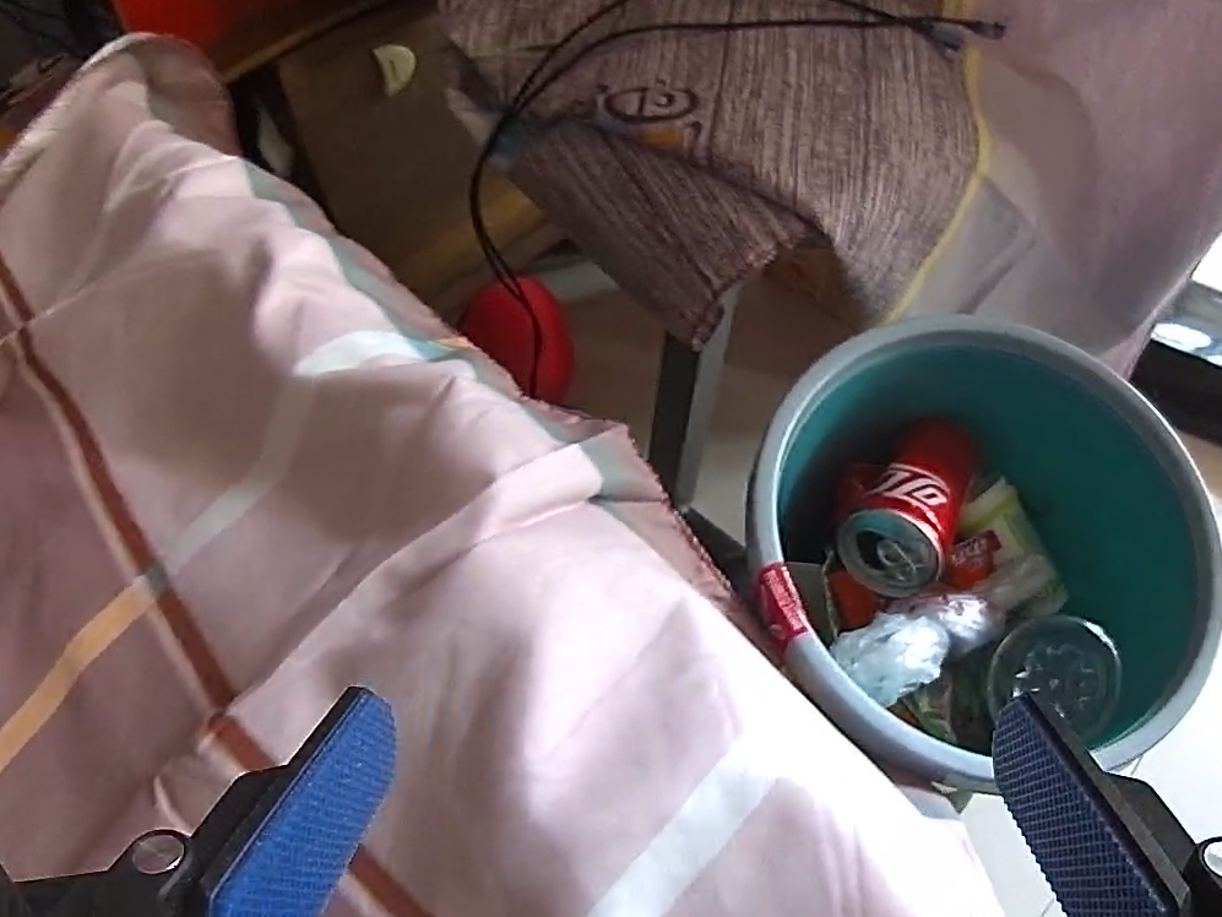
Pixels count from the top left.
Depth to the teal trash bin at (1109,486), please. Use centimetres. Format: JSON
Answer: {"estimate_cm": 37.3}
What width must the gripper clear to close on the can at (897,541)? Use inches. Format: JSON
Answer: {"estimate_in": 1.9}
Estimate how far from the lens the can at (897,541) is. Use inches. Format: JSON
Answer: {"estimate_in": 14.1}
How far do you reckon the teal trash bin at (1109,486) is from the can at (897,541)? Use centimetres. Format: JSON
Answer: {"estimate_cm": 13.5}
